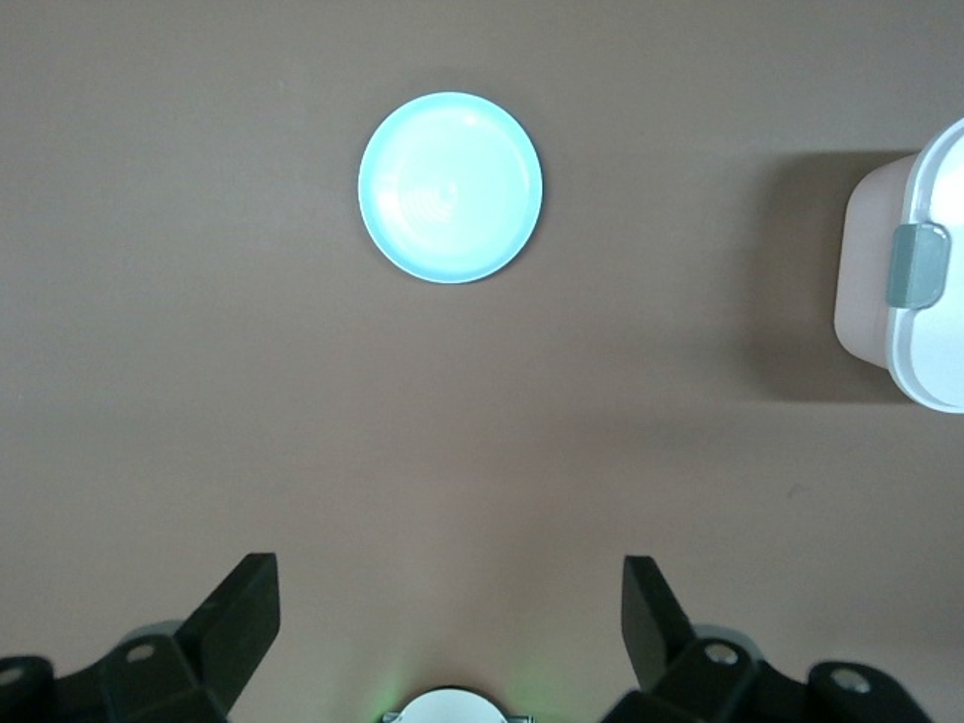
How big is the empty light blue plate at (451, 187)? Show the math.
True span ≈ 18.7 cm
Edge pixels: (450, 92), (450, 283)
Span in pixels = 283 − 92 = 191 px
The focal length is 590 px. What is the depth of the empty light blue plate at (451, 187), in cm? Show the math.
Depth = focal length × true span ÷ span in pixels = 590 × 18.7 ÷ 191 = 57.8 cm
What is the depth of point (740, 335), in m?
0.62
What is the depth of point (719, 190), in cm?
59.3
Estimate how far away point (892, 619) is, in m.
0.68
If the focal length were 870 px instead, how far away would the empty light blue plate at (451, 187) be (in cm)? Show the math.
Depth = focal length × true span ÷ span in pixels = 870 × 18.7 ÷ 191 = 85.2 cm
